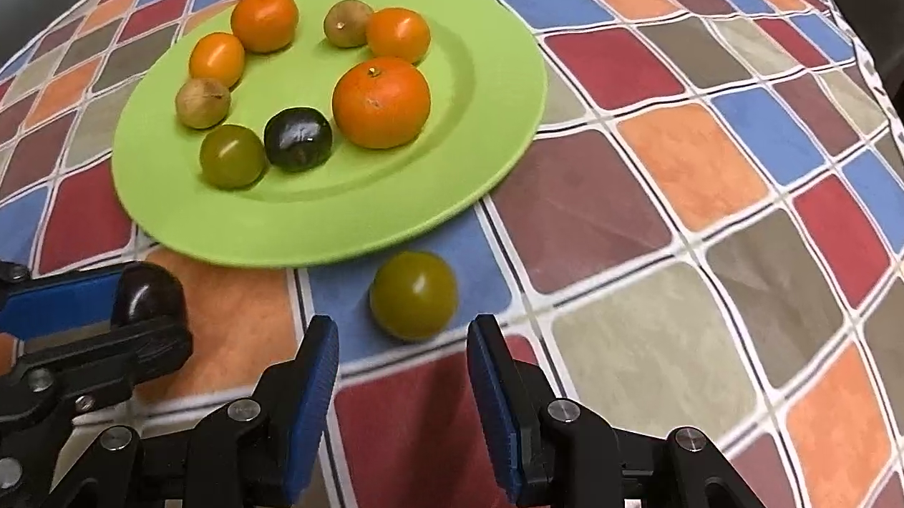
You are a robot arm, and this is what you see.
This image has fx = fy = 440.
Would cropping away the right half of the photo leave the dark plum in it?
Yes.

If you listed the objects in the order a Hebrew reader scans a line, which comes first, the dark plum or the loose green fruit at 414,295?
The loose green fruit.

